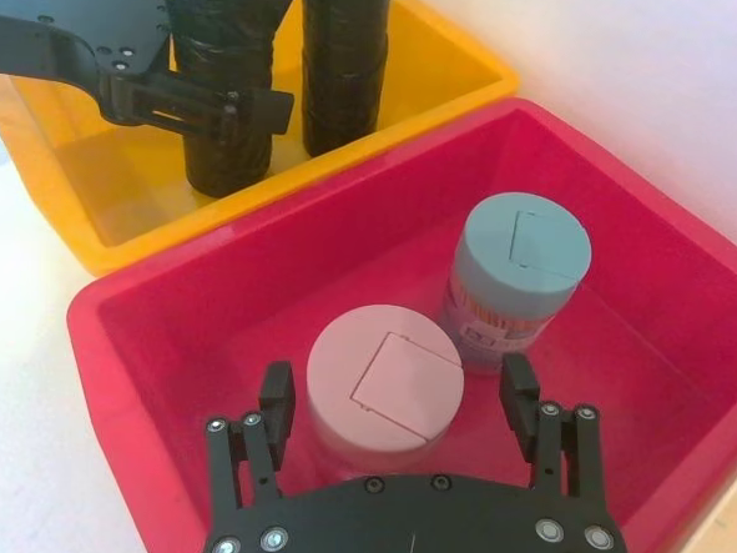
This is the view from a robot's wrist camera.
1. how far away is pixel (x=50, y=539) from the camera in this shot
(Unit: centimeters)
20 centimeters
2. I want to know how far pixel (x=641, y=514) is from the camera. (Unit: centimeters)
14 centimeters
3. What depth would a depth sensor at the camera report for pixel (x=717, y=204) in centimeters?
24 centimeters
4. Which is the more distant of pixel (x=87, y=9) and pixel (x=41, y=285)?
pixel (x=41, y=285)
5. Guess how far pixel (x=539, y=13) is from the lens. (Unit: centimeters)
28 centimeters
